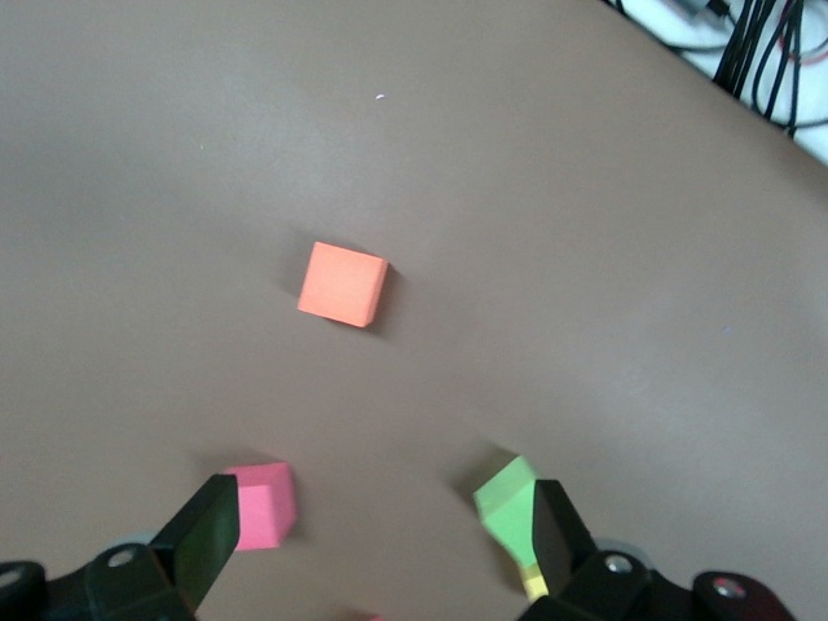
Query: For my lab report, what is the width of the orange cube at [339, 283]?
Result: ~65 mm
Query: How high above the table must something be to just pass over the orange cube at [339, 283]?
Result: ~58 mm
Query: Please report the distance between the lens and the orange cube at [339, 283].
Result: ~435 mm
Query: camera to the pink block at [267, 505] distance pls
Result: ~449 mm
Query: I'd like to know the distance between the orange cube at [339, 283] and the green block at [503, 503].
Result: ~243 mm
